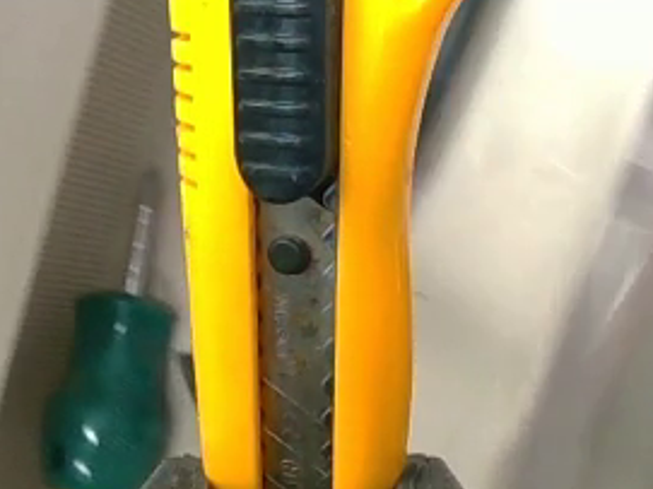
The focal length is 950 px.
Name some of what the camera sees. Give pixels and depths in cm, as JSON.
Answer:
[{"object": "green screwdriver", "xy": [112, 398], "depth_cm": 26.4}, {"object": "knife", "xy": [319, 136], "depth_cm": 10.6}]

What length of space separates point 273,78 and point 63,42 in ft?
0.352

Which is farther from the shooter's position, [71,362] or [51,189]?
[71,362]

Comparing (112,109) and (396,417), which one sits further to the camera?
(112,109)

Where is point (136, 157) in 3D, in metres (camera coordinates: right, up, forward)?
(-0.054, 0.024, 0.276)

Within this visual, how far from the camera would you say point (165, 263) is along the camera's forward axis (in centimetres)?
27.8

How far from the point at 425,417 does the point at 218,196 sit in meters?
0.129

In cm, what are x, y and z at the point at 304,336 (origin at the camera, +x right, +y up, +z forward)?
(-0.3, -1.2, 11.7)

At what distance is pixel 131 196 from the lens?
10.96 inches

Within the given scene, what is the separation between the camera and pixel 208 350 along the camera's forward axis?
12.1cm

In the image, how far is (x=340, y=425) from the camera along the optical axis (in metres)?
0.118

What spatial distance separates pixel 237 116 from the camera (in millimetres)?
108

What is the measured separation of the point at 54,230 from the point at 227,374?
6.14 inches

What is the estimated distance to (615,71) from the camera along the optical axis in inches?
8.41

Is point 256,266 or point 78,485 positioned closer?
point 256,266

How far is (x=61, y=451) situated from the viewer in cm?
25.8

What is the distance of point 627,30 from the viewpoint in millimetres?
213

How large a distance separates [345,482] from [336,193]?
0.125 ft
